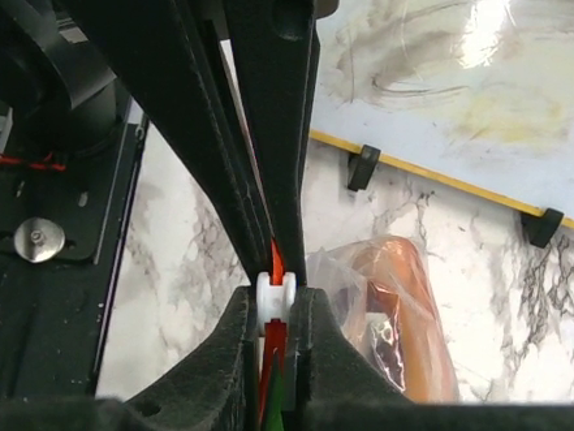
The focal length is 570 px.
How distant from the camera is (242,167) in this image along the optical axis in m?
0.127

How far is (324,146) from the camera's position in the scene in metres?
0.432

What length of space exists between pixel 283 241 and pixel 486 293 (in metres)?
0.312

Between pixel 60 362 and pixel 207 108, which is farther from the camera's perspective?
pixel 60 362

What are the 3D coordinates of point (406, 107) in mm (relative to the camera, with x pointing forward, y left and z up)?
(398, -85, 76)

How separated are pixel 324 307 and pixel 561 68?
13.43 inches

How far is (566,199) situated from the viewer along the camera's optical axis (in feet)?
1.343

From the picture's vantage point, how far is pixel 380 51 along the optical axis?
15.30 inches

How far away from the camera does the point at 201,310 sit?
36.1 cm

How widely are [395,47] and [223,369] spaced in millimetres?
340

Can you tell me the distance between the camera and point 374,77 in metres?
0.394

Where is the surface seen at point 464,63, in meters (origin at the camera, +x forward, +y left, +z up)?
(0.387, -0.123, 0.105)

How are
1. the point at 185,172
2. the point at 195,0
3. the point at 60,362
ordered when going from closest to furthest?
the point at 195,0, the point at 60,362, the point at 185,172

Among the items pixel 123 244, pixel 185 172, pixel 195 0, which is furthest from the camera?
pixel 185 172

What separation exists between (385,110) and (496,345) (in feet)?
0.605

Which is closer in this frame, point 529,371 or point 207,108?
point 207,108

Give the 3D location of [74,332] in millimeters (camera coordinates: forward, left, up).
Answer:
(340, 127, -70)

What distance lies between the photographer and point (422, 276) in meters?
0.396

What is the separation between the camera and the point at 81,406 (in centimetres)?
3.4

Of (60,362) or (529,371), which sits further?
(529,371)

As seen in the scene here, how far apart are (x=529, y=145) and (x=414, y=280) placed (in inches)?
5.08

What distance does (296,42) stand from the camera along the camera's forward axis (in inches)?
4.28
